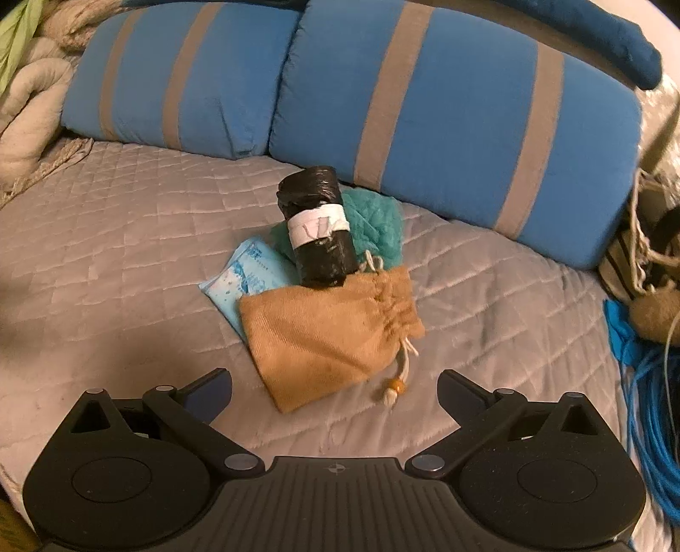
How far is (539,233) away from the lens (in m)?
0.375

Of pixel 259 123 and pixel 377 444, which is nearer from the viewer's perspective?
pixel 377 444

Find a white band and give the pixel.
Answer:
(319, 229)

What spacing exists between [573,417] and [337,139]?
1.432 feet

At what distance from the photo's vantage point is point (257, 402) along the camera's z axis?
204mm

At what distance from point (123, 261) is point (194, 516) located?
0.319 meters

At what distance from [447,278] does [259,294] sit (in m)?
0.197

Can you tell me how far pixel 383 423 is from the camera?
0.202 metres

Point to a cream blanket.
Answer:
(25, 111)

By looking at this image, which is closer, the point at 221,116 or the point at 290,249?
the point at 290,249

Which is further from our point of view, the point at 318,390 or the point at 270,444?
the point at 318,390

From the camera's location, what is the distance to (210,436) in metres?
0.070

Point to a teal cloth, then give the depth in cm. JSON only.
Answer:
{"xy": [378, 224], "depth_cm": 24.8}

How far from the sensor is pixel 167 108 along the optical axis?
442mm

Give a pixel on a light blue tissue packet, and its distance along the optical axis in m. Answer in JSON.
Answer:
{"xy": [242, 280], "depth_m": 0.263}

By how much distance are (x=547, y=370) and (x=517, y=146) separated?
0.920ft

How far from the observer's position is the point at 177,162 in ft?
1.527

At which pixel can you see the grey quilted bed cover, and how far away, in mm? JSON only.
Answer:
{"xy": [106, 254], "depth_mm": 283}

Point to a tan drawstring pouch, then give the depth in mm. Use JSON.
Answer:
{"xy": [322, 335], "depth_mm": 219}

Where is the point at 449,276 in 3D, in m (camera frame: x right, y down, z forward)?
(0.121, -0.019, 0.325)

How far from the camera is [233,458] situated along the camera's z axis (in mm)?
61

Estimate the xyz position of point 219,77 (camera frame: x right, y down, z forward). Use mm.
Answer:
(-193, -356, 409)

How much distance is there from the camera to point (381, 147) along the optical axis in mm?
399
